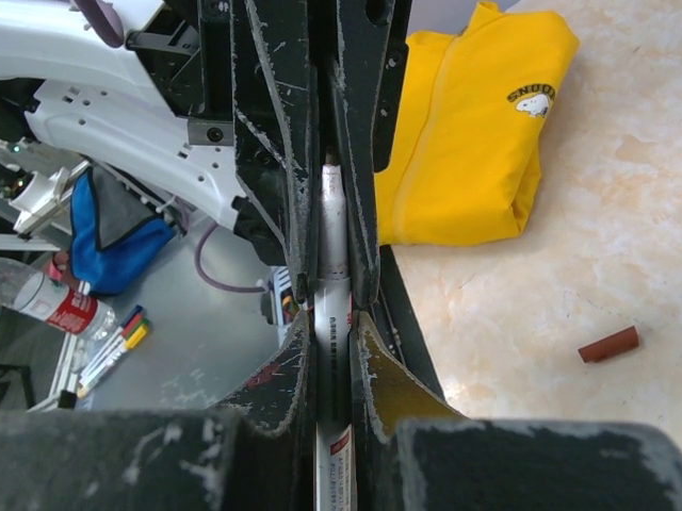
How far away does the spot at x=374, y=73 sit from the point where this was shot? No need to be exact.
13 centimetres
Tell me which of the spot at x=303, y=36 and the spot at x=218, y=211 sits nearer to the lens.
the spot at x=303, y=36
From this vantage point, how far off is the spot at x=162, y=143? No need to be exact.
42 centimetres
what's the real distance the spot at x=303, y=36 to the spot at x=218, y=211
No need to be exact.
32 centimetres
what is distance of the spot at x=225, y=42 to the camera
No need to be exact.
15 centimetres
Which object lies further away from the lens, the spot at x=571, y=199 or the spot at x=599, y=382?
the spot at x=571, y=199
